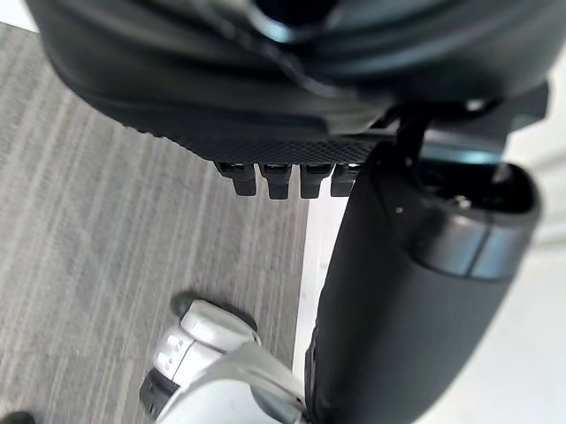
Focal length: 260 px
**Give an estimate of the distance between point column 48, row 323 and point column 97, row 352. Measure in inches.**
4.1 in.

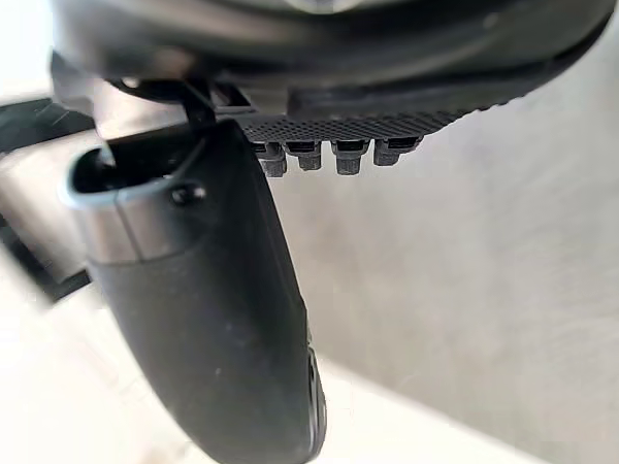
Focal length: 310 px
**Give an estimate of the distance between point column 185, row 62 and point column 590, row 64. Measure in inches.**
25.2 in.

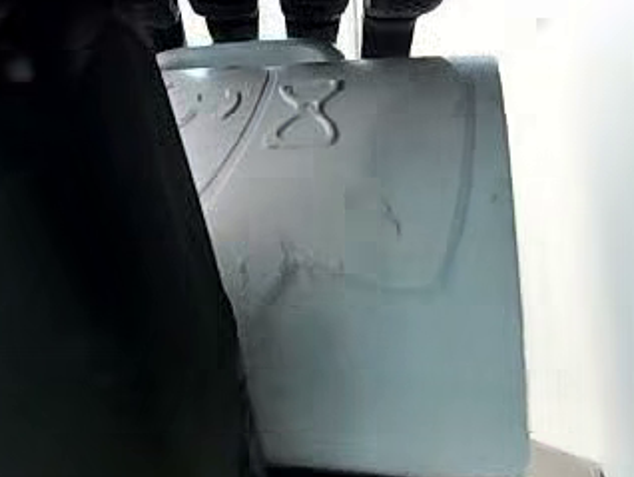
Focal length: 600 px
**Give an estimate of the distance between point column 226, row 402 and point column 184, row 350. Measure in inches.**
0.5 in.

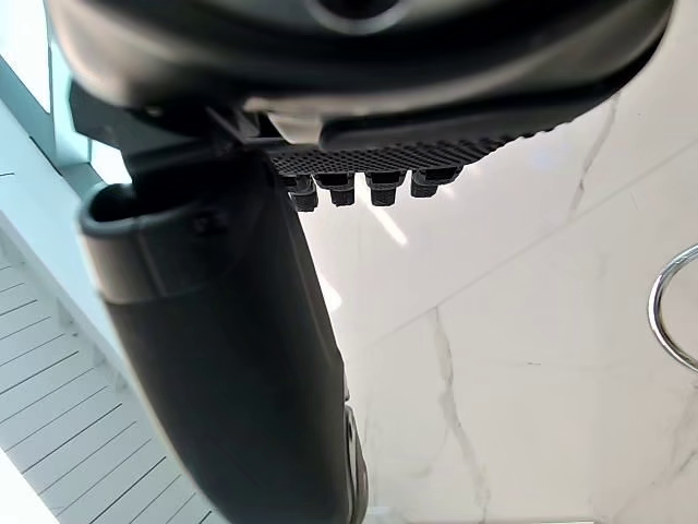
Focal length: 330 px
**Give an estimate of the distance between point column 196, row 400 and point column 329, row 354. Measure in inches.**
1.1 in.

